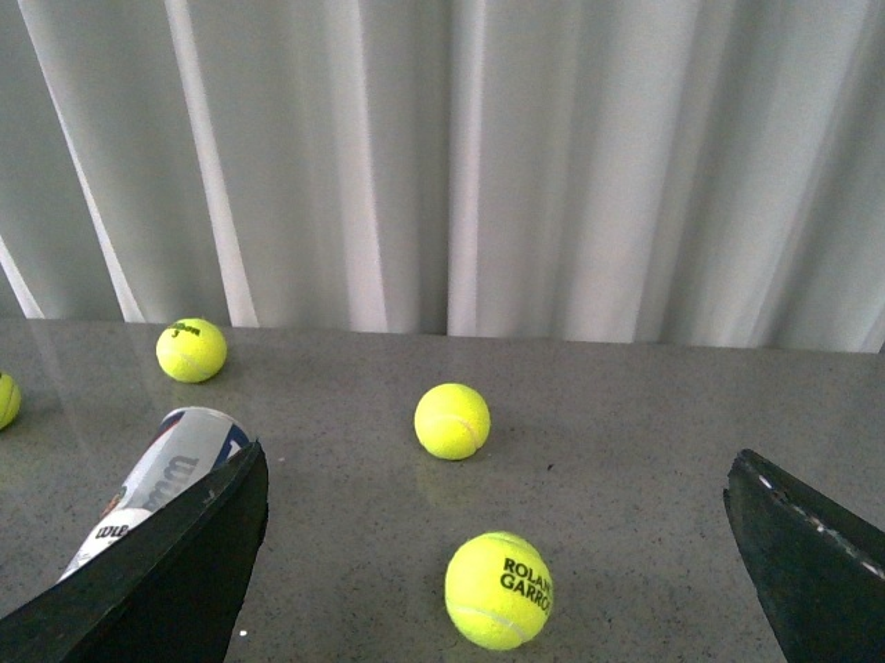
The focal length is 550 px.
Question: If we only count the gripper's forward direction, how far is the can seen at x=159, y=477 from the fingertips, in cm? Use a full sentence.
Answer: The fingertips would come level with the can seen at x=159, y=477 after a forward move of 19.4cm.

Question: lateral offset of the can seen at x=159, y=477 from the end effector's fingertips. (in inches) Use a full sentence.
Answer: To line the gripper up with the can seen at x=159, y=477, it needs to move 7.8in to the left.

